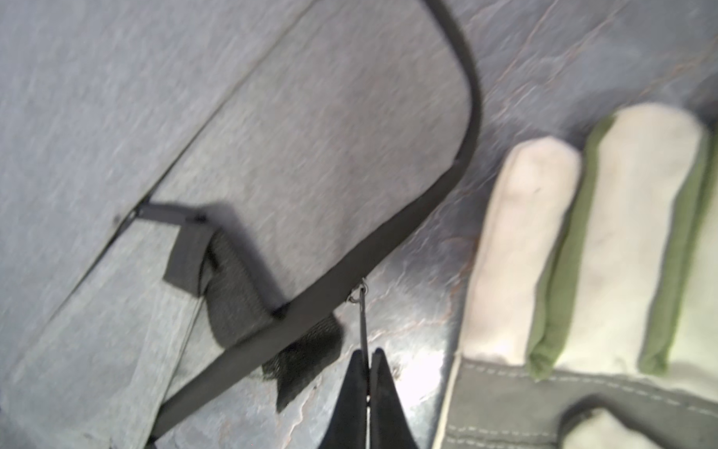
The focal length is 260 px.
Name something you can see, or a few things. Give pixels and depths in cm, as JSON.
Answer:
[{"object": "flat grey fabric laptop bag", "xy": [311, 131], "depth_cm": 10.7}, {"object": "cream-and-green work glove", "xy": [589, 239], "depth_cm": 9.0}]

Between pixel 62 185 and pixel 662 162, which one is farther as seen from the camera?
pixel 62 185

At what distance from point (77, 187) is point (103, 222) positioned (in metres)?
0.02

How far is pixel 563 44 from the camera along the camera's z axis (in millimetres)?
93

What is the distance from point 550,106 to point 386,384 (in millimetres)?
108

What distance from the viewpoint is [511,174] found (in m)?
0.09

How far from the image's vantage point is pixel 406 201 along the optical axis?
0.11 m

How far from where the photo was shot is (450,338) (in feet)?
0.39

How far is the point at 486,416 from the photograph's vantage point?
4.47 inches

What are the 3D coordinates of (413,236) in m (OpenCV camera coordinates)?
(0.024, 0.005, 0.117)

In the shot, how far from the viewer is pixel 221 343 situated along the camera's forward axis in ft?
0.38

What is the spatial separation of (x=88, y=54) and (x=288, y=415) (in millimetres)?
186

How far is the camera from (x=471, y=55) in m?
0.10

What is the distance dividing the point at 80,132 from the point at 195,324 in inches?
3.34

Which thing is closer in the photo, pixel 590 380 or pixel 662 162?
pixel 662 162

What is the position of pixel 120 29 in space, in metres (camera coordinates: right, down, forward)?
(-0.096, -0.074, 0.106)

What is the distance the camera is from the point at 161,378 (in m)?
0.13
